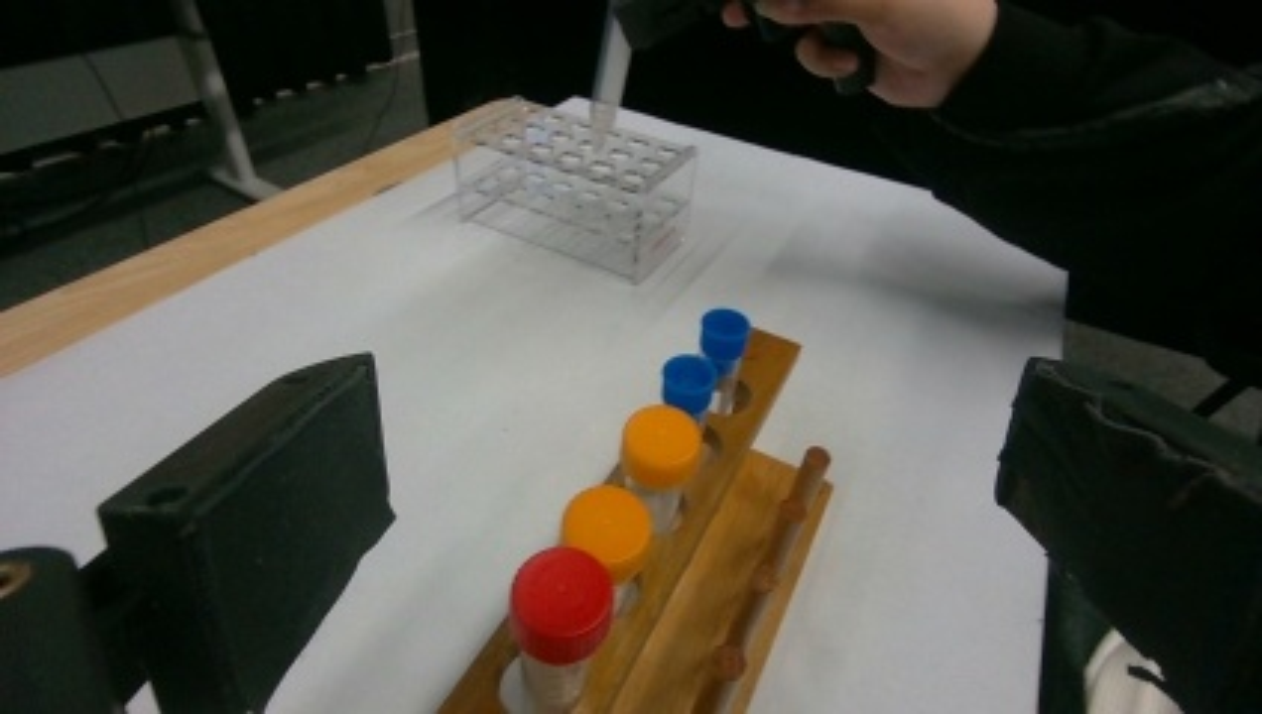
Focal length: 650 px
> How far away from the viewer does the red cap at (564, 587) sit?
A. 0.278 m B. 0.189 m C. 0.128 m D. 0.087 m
C. 0.128 m
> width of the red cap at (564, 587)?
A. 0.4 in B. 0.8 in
B. 0.8 in
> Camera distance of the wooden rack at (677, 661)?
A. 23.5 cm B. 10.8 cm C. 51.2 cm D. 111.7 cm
A. 23.5 cm
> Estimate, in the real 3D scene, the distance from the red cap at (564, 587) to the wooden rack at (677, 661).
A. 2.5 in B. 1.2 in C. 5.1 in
C. 5.1 in
